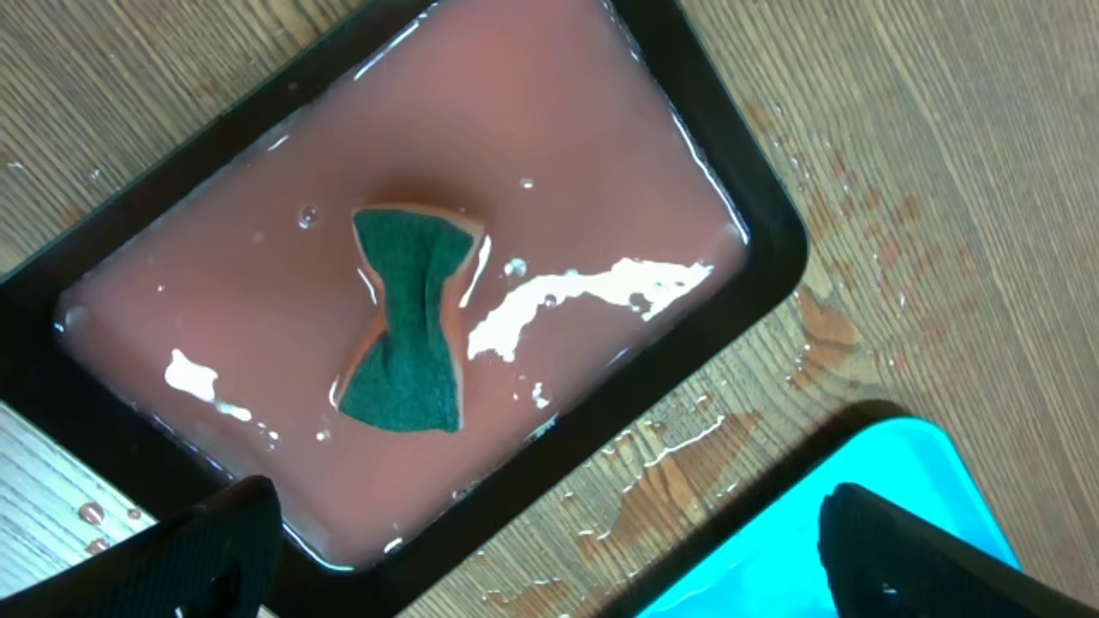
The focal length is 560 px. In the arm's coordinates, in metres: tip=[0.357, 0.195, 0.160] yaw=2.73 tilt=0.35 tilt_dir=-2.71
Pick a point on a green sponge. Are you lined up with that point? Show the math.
Green sponge: pixel (402, 387)
Going straight down, the gripper lands at: (464, 315)
Offset right in the image ≈ -0.028 m
Offset up in the image ≈ -0.024 m
Image right, in the arm's axes = (cos(yaw), sin(yaw)) = (cos(2.73), sin(2.73)) = (-0.916, 0.400)
Image up, in the arm's axes = (-sin(yaw), cos(yaw)) = (-0.400, -0.916)
Move = offset right * image right + offset up * image up = -0.028 * (-0.916, 0.400) + (-0.024) * (-0.400, -0.916) = (0.035, 0.011) m
Target = tip + move = (0.357, 0.195) + (0.035, 0.011) = (0.392, 0.206) m
Distance to move = sqrt(0.035^2 + 0.011^2) = 0.037 m
Lined up (within 0.02 m)? 0.037 >= 0.02, so no
